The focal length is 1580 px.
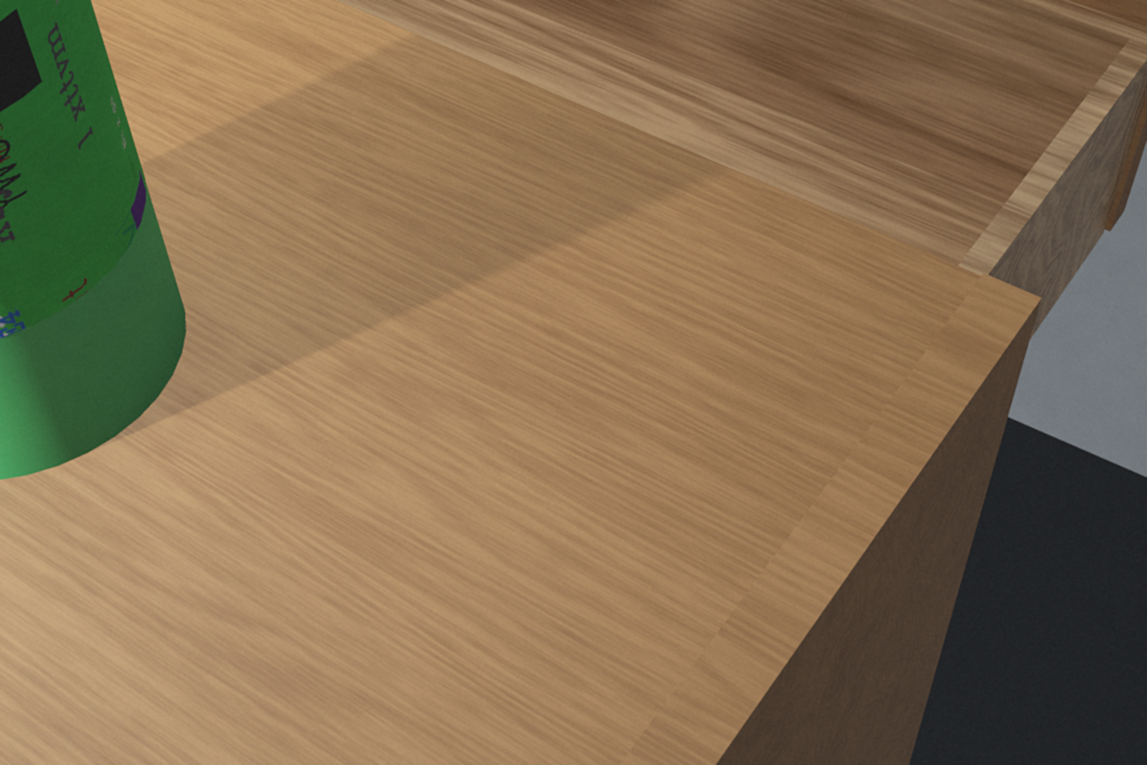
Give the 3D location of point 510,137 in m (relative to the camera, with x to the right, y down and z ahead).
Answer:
(-0.016, -0.062, 0.400)

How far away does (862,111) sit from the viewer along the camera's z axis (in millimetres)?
558

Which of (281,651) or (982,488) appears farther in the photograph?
(982,488)

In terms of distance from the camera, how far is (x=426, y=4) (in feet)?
2.07

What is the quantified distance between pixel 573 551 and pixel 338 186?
0.407 feet

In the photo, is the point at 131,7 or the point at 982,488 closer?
the point at 982,488

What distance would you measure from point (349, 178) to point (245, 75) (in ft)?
0.17

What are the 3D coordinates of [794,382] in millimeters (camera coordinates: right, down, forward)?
(48, 0, 344)

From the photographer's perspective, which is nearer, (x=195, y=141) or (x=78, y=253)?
(x=78, y=253)

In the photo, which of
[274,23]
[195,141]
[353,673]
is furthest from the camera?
[274,23]

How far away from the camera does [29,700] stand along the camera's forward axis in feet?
0.97

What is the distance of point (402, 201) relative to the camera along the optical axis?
1.264 ft

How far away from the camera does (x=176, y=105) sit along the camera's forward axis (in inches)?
16.21

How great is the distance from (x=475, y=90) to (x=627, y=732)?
190 millimetres

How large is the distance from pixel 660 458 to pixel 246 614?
9.0cm

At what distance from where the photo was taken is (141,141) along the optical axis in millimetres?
402

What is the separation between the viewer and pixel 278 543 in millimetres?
319

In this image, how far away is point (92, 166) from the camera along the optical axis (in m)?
0.30

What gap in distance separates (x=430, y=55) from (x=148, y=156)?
7.9 cm

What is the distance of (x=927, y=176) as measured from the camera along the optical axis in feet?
1.83

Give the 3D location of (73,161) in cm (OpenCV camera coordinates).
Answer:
(-9.3, -4.1, 29.4)

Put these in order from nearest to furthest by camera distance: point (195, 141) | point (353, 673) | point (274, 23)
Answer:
1. point (353, 673)
2. point (195, 141)
3. point (274, 23)

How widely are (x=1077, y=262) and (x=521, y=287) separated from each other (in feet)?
0.78
